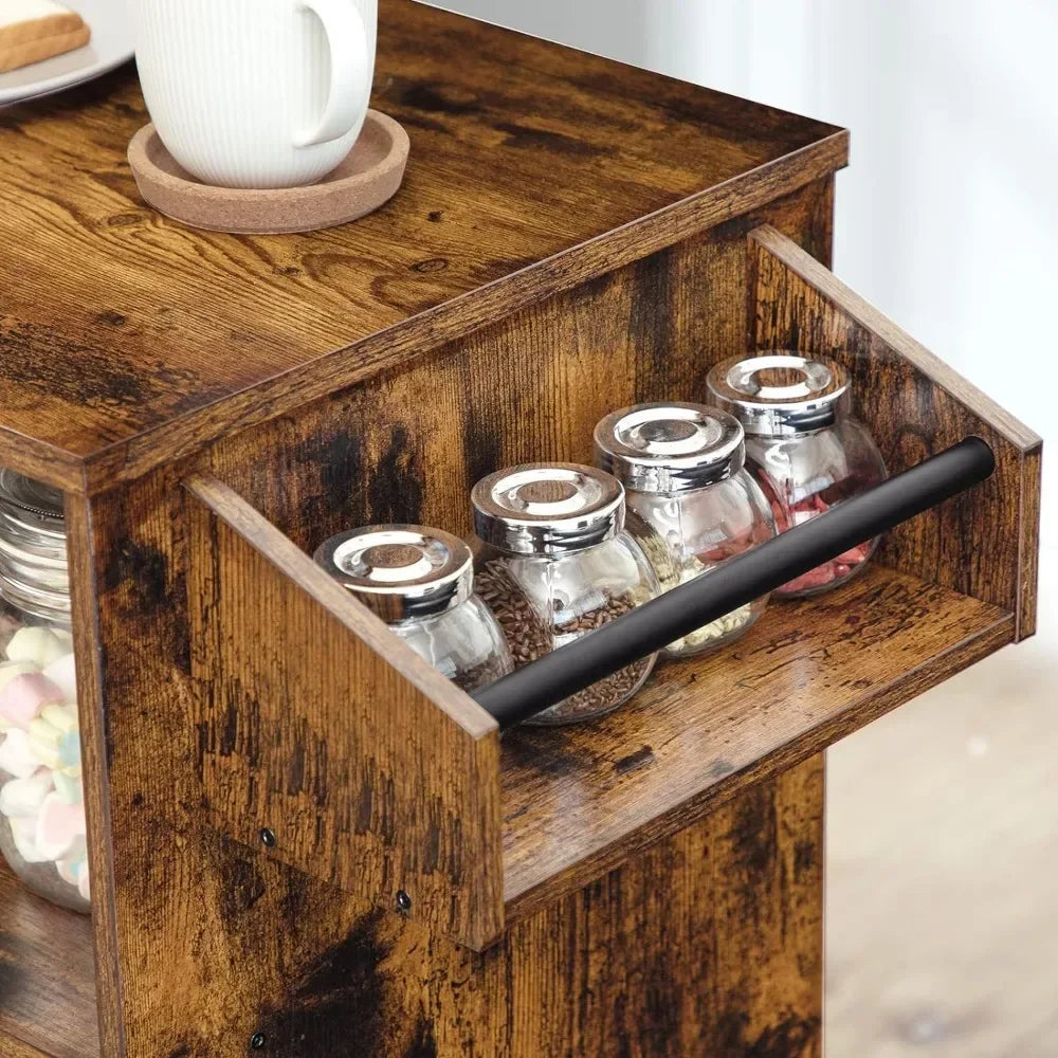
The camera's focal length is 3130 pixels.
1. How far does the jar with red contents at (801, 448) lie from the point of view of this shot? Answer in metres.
About 1.171 metres.
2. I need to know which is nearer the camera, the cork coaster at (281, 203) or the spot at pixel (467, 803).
The spot at pixel (467, 803).
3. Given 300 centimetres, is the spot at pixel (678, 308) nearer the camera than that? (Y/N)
Y.
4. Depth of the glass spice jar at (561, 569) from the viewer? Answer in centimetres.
About 108.8 centimetres.
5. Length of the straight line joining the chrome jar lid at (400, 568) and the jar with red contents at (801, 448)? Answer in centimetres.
About 19.7 centimetres.
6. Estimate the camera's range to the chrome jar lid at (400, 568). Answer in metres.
About 1.045 metres.
